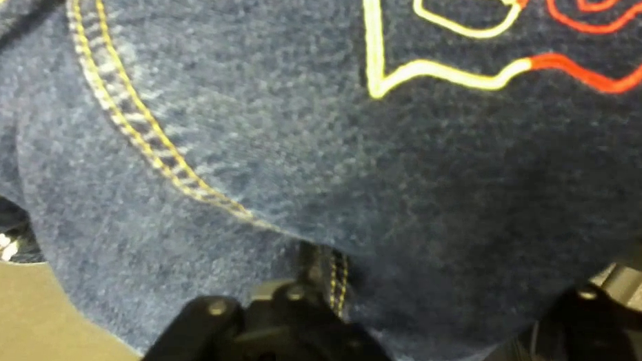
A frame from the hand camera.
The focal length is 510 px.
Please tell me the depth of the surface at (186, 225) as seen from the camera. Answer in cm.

about 13.1 centimetres

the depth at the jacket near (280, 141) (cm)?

about 11.6 centimetres

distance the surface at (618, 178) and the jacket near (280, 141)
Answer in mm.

about 75 millimetres

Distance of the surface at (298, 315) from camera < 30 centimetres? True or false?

true

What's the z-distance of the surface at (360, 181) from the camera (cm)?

about 11.6 centimetres

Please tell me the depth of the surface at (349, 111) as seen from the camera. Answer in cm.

about 11.5 centimetres

